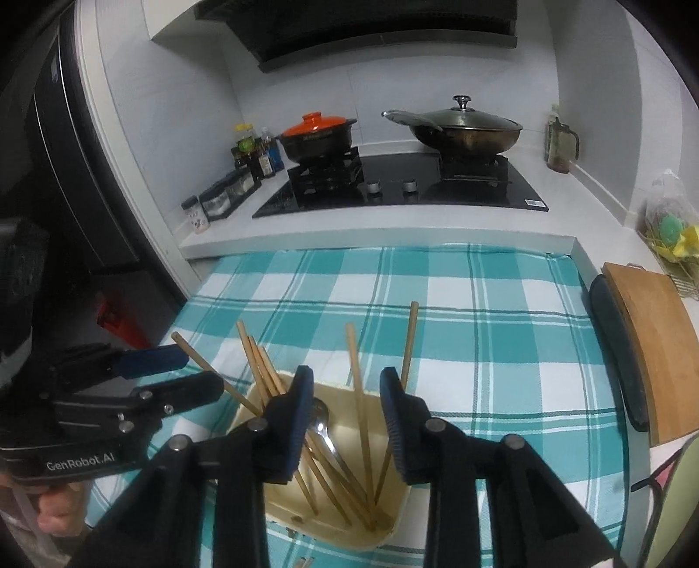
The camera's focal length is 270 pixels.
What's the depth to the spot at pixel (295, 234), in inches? Maybe 22.5 inches.
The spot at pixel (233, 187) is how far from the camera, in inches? Looks like 30.6 inches.
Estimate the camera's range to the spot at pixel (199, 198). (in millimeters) 684 millimeters.
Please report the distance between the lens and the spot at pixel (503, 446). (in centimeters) Maybe 6.7 centimeters.
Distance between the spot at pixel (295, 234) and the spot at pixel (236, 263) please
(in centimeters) 18.2 centimeters
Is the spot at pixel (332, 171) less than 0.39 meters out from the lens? no
